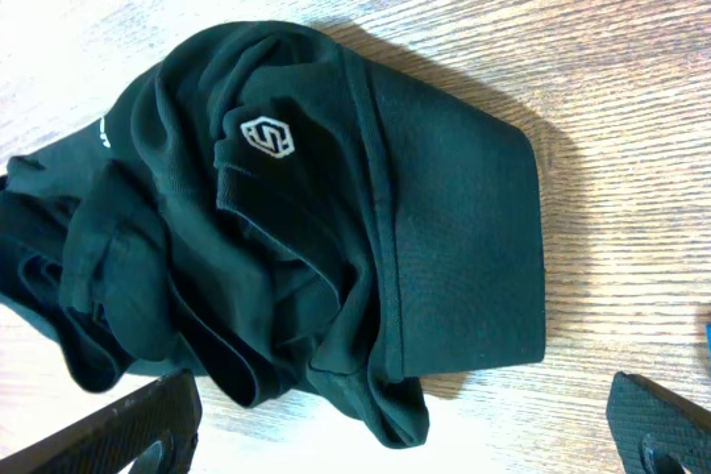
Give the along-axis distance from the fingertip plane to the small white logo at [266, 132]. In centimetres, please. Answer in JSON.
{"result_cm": 9}
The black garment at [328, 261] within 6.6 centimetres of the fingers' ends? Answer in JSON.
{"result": false}
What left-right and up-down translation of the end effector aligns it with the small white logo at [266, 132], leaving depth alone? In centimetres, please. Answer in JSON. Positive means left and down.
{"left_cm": 5, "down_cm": -4}
